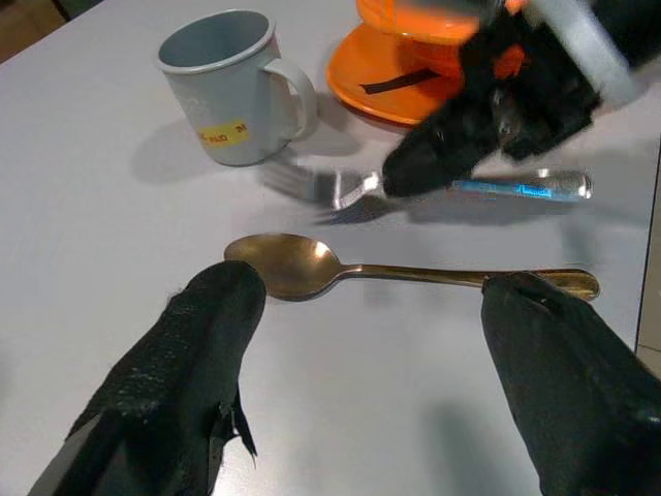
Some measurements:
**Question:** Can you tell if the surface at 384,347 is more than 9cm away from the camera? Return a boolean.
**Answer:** True

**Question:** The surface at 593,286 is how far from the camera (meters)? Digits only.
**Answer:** 0.20

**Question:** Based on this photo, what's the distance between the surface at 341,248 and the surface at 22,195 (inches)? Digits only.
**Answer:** 11

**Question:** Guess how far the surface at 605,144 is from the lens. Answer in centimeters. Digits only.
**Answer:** 26

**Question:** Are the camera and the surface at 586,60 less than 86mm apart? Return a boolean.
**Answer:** False

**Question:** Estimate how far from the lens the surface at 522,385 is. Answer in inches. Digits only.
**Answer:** 3

